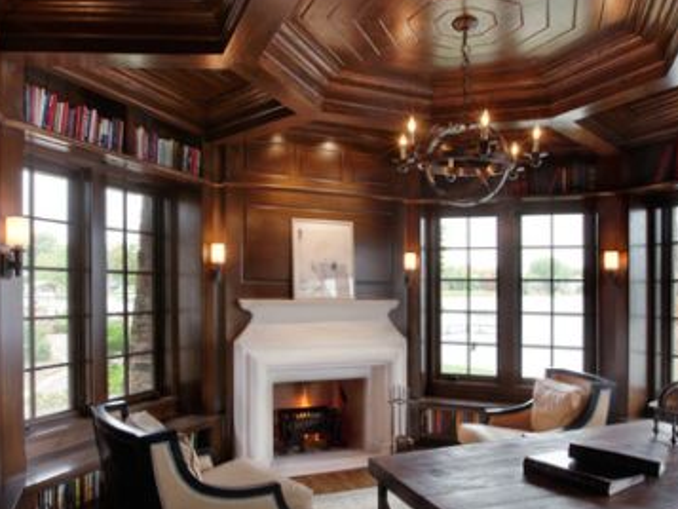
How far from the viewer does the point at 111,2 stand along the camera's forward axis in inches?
116

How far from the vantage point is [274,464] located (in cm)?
495

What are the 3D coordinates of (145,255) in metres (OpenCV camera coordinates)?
(-1.53, 0.01, 4.65)

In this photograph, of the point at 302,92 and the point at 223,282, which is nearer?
the point at 302,92

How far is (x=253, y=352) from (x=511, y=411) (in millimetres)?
2136

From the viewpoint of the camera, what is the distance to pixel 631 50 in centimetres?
327

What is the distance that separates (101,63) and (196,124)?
5.02ft

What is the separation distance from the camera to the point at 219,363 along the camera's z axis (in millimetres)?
4782

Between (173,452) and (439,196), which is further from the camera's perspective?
(439,196)

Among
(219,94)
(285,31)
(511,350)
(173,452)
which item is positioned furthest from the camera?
(511,350)

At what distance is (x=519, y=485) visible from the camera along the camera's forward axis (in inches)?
89.4

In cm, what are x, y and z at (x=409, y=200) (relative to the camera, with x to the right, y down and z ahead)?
(69, -52, 553)

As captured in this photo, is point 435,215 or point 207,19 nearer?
point 207,19

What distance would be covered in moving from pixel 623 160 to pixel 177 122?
153 inches

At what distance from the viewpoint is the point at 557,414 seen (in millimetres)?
4278

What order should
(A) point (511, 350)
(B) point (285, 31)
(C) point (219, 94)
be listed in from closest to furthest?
(B) point (285, 31) < (C) point (219, 94) < (A) point (511, 350)

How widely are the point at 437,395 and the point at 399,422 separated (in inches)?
24.6

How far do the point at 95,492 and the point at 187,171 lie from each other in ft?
7.83

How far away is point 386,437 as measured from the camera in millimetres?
5265

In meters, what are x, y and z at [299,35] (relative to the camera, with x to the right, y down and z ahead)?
(-0.22, -1.26, 3.31)

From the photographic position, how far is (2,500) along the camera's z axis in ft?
9.18

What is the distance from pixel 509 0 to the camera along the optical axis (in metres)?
2.86

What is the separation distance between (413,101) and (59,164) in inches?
97.6
